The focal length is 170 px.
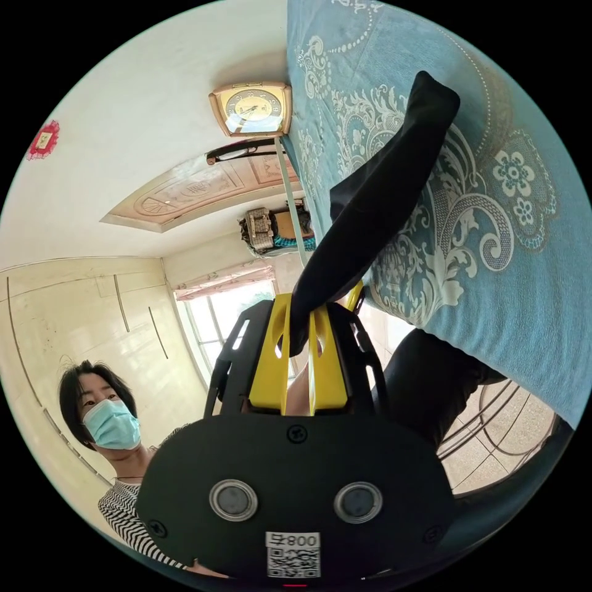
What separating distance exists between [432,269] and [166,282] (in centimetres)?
314.6

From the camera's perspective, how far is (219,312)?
262.0 centimetres

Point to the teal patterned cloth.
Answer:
(493,259)

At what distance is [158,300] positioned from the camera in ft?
6.957

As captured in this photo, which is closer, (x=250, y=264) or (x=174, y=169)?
(x=174, y=169)

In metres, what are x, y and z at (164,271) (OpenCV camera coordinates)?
(-2.149, -0.494, 2.291)

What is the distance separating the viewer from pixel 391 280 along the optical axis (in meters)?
0.194

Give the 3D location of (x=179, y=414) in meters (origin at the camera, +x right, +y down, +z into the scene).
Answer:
(-1.814, 1.718, 1.952)

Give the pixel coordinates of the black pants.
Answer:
(382, 203)

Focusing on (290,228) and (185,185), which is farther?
(290,228)

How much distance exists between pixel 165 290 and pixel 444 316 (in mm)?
3138

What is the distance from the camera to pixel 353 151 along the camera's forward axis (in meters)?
0.193

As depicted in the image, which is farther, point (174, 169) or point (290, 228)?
point (290, 228)

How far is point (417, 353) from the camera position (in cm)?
16.3

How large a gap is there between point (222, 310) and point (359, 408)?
2.817 meters

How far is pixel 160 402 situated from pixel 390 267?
9.406 feet

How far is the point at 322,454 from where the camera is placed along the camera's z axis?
0.039m

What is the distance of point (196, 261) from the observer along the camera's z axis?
2249mm

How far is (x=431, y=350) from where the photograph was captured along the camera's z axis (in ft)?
0.476
